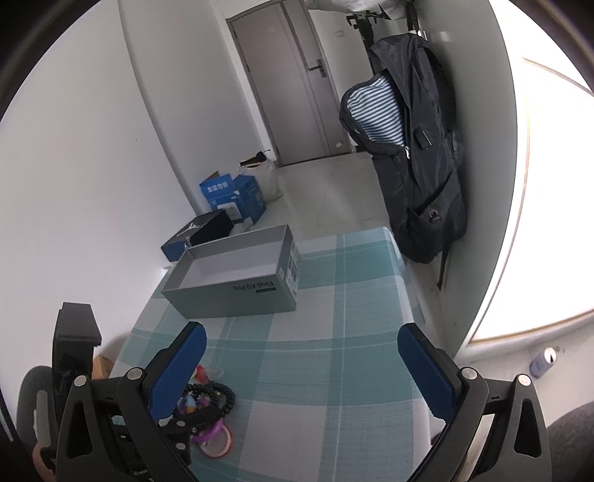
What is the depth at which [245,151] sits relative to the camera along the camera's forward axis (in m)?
1.921

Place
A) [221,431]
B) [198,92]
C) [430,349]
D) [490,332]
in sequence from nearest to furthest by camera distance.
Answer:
[430,349] → [221,431] → [490,332] → [198,92]

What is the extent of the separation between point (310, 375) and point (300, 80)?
2.468 meters

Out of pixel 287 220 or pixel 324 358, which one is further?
pixel 287 220

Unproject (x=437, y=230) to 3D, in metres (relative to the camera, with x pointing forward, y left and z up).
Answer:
(0.366, -0.245, 0.049)

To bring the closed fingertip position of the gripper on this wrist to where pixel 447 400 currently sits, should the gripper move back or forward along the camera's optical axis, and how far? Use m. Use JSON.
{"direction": "back", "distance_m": 0.074}

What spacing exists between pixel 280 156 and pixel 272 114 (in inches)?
19.97

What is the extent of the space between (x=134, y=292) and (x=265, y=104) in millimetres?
2177

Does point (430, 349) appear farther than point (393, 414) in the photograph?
No

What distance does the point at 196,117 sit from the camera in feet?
4.292

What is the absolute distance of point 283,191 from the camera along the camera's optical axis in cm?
179.5

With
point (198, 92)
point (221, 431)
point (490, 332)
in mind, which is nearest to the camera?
point (221, 431)

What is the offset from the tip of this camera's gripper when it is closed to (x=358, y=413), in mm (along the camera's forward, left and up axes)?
(26, -45, -93)

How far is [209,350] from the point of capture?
0.252 m

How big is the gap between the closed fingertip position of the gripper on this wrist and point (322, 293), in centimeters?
14.6

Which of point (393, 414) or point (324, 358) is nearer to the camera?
point (393, 414)

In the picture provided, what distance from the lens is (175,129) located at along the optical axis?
1.132m

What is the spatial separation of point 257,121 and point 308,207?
1.411 meters

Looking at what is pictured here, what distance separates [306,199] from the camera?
1559 millimetres

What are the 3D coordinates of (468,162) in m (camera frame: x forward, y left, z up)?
(0.293, -0.283, 0.163)

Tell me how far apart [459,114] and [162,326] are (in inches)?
24.11

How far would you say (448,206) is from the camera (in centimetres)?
33.8

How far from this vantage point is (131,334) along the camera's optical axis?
30.8cm

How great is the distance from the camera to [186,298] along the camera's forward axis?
0.269m

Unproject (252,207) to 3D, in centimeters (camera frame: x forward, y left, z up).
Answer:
(144.8, 33.6, 33.0)

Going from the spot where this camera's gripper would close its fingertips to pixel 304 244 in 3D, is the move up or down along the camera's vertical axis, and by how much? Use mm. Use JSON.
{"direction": "up", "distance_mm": 56}

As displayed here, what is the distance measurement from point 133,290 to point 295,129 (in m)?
2.122
